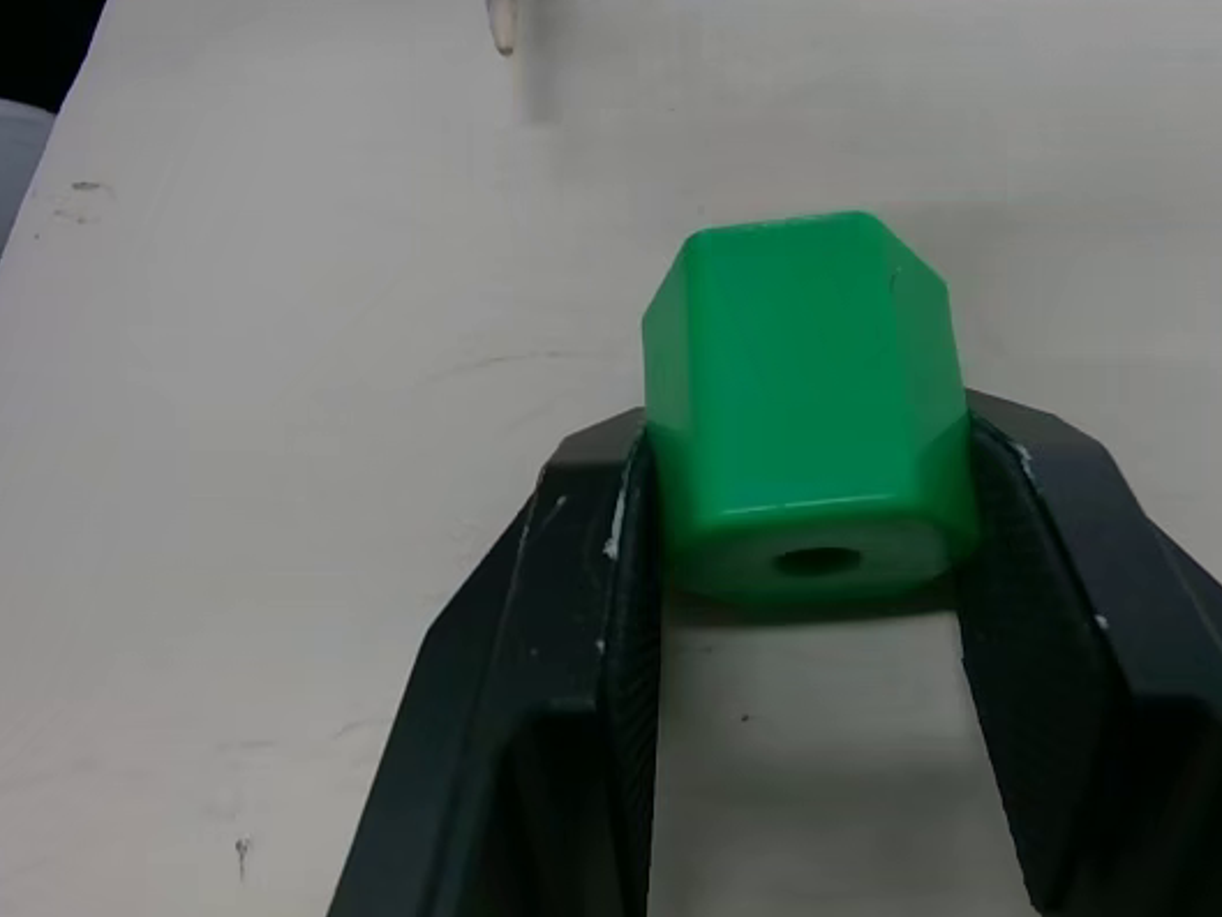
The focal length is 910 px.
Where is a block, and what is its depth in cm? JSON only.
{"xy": [809, 419], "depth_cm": 7.6}
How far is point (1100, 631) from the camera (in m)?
0.06
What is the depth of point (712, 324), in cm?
8.2
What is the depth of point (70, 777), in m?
0.09
